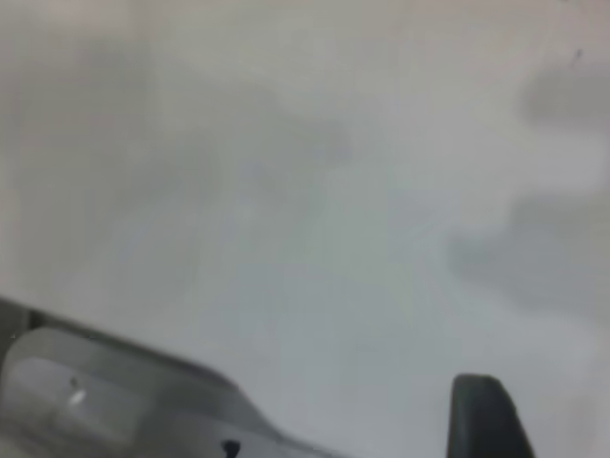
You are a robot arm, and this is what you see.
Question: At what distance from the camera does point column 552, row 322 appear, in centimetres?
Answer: 36.3 cm.

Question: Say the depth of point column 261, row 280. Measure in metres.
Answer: 0.400 m.

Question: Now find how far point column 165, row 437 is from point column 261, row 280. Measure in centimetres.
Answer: 12.1 cm.

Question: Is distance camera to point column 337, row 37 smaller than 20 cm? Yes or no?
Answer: No.

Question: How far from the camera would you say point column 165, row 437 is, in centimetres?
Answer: 43.4 cm.

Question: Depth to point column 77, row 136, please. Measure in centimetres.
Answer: 41.6 cm.

